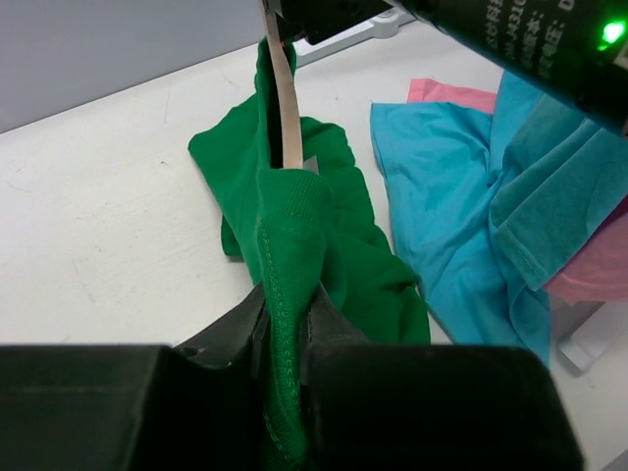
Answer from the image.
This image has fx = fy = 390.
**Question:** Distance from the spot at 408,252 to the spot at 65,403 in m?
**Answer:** 0.409 meters

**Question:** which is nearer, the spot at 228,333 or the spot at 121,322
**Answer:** the spot at 228,333

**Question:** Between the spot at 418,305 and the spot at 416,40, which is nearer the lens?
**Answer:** the spot at 418,305

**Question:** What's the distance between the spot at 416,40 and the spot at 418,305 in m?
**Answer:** 0.463 meters

